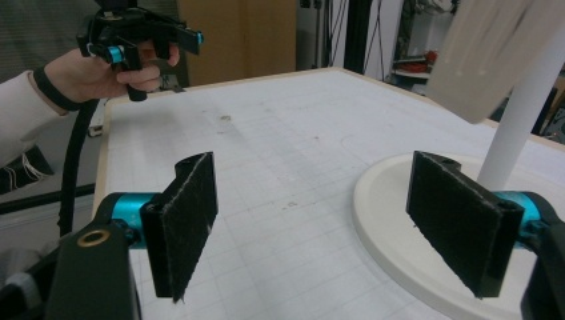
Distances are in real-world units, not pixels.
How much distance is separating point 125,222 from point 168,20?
14.02 inches

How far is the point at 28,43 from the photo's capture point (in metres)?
2.06

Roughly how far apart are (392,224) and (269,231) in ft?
0.33

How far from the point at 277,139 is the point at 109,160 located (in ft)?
0.69

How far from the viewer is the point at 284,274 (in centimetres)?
20.8

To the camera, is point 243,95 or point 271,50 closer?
point 243,95

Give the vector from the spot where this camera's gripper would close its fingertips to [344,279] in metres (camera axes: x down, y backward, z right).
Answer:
(0.078, -0.091, 0.035)

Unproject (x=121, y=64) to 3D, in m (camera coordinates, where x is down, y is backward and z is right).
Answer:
(-0.121, -0.367, -0.205)

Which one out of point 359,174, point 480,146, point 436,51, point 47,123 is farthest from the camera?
point 436,51

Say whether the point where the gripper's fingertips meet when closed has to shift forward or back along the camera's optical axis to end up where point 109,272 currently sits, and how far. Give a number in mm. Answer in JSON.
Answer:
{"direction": "back", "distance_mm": 60}

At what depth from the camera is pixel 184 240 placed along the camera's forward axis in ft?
0.25

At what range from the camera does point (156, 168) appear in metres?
0.34

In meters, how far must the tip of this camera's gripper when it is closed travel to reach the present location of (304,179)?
0.20

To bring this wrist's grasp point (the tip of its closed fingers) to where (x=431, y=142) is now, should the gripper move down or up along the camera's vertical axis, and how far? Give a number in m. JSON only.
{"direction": "up", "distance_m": 0.030}

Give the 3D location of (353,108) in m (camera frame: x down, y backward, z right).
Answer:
(-0.086, -0.492, 0.121)

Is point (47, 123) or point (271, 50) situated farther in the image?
point (271, 50)

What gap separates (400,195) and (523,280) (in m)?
0.10

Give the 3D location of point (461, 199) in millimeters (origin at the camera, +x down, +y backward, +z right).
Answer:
(10, -74, 46)

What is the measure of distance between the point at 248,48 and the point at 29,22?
1.56 metres

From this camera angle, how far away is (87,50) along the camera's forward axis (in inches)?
12.28

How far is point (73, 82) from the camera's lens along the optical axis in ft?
1.25

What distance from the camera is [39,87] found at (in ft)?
1.23

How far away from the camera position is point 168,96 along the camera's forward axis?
56.6 centimetres

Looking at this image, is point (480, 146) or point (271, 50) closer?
point (480, 146)

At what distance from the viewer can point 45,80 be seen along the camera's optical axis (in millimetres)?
375

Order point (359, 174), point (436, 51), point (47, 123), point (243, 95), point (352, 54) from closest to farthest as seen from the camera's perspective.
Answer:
point (359, 174) → point (47, 123) → point (243, 95) → point (352, 54) → point (436, 51)

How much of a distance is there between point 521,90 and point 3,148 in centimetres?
55.5
